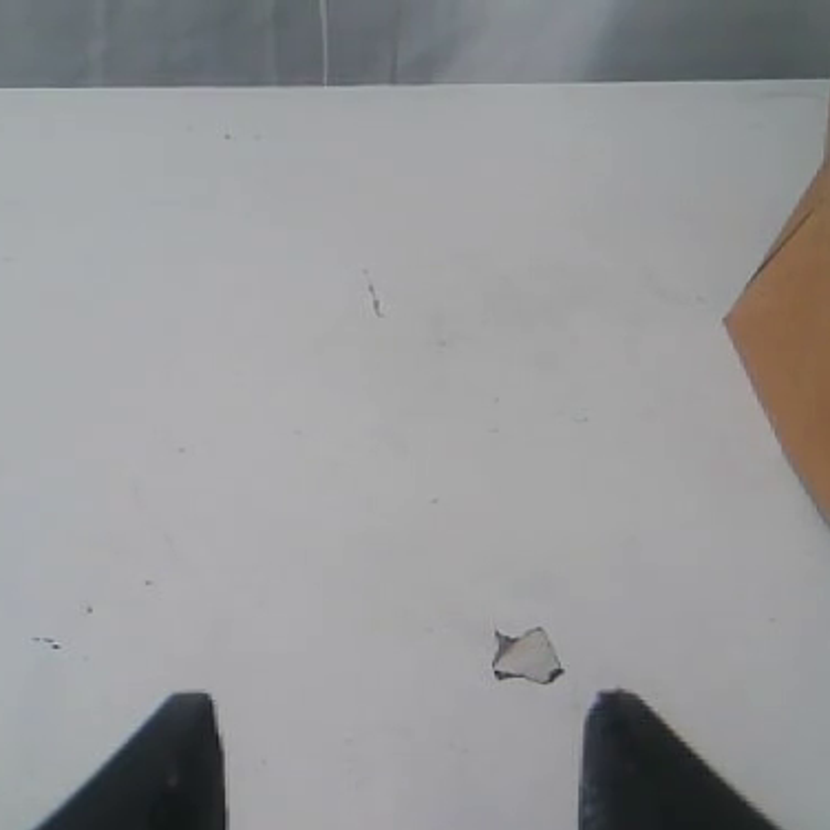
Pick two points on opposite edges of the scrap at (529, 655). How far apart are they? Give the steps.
Actual size ≈ 2.0 cm
Edges: (495, 655), (557, 655)
Size in the image = 557 - 495 = 62 px
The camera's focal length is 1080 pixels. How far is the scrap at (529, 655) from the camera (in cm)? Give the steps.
Distance from the camera = focal length · actual size / size in the image = 1080 · 2.0 / 62 = 34.8 cm
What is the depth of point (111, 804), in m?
0.092
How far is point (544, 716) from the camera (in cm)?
32.3
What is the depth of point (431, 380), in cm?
46.3
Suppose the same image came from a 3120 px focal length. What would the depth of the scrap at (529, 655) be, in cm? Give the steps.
Distance from the camera = focal length · actual size / size in the image = 3120 · 2.0 / 62 = 100.6 cm
